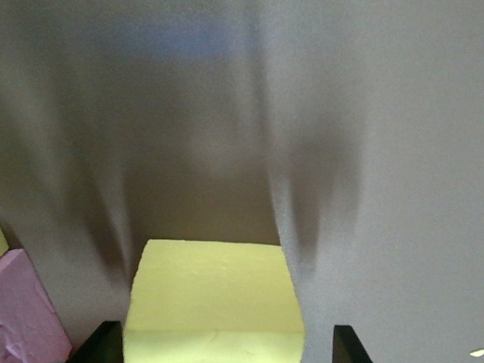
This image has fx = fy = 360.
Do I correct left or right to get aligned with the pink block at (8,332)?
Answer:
Left
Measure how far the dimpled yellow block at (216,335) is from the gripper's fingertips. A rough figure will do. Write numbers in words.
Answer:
Five centimetres
